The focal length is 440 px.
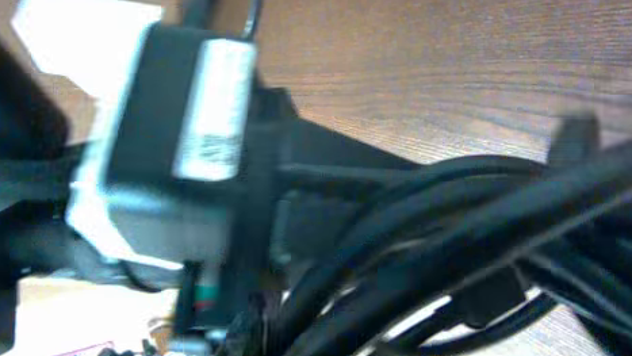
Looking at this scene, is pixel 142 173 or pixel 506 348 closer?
pixel 142 173

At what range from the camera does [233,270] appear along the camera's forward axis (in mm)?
128

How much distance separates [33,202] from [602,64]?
0.806 feet

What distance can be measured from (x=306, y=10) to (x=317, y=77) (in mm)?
67

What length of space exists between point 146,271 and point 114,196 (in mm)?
69

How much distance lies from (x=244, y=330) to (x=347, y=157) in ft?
0.258

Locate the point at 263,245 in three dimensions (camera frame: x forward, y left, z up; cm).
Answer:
(13.0, 1.6, -2.0)

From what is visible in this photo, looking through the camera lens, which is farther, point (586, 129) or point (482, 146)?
point (482, 146)

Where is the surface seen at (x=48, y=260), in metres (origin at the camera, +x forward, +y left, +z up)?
(0.166, 0.106, -0.033)

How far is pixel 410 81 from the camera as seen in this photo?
313 millimetres

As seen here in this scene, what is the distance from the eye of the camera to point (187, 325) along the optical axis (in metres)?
0.125

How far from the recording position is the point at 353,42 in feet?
1.194

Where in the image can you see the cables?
[494,219]

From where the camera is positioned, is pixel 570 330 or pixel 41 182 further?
pixel 570 330

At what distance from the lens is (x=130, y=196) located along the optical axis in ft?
0.311

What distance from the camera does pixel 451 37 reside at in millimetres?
275

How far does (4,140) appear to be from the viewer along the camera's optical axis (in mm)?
140

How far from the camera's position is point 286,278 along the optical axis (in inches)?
5.11
